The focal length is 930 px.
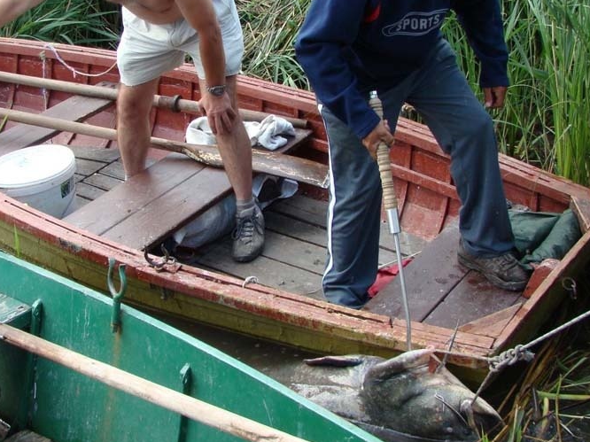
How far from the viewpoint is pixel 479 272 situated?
3.86m

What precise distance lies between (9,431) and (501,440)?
179 cm

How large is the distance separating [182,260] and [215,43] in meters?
1.12

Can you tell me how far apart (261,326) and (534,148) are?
1.98m

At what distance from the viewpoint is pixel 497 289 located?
380 centimetres

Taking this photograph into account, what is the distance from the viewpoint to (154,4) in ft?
12.8

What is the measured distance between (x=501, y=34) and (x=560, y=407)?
4.88 ft

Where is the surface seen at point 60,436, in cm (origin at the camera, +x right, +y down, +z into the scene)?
(-78, 72, 308)

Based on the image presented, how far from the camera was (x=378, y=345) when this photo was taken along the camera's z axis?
335cm

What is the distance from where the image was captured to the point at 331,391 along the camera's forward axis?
11.2 ft

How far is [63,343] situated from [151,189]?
60.6 inches

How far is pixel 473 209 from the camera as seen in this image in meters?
3.76

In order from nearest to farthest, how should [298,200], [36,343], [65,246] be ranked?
[36,343] < [65,246] < [298,200]

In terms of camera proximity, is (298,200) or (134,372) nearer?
(134,372)

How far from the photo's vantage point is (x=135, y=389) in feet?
7.83

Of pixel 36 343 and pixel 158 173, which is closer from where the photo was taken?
pixel 36 343

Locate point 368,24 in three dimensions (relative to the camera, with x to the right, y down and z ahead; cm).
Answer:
(25, -68, 320)

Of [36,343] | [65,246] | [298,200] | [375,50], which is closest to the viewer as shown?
[36,343]

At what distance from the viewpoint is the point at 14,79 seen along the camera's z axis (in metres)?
5.52

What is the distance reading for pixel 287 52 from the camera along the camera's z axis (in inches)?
235

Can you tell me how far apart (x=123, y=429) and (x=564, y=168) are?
2.47 m

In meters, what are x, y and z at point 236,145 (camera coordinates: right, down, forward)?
(-0.27, -0.34, 4.21)

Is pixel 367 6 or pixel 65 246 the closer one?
pixel 367 6
